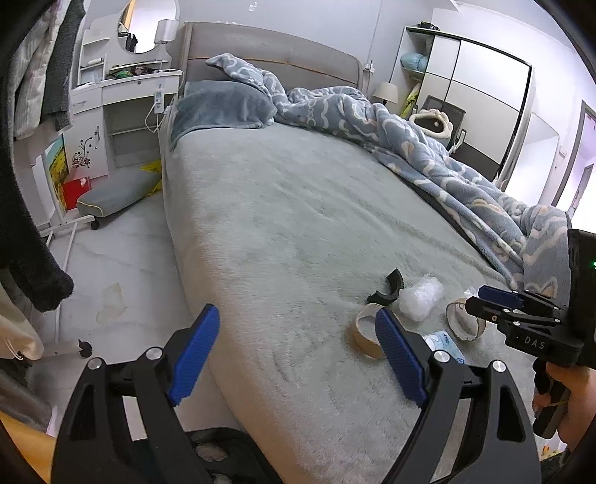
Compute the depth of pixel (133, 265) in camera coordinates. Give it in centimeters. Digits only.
70.6

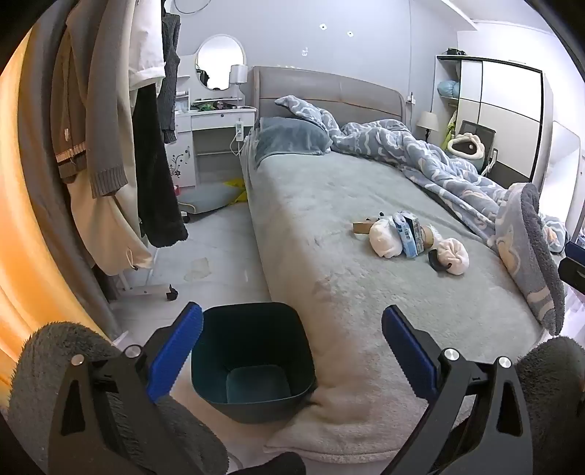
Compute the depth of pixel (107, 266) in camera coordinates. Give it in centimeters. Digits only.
49.0

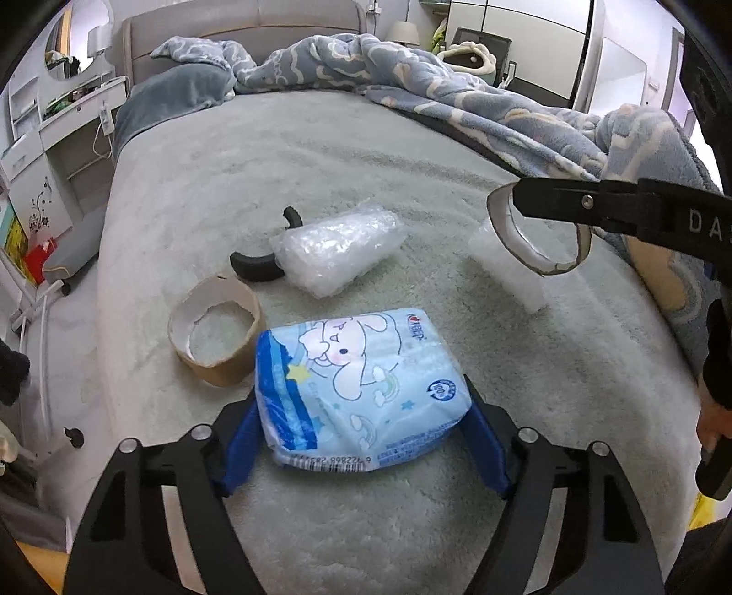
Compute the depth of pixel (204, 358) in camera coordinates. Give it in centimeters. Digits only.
11.9

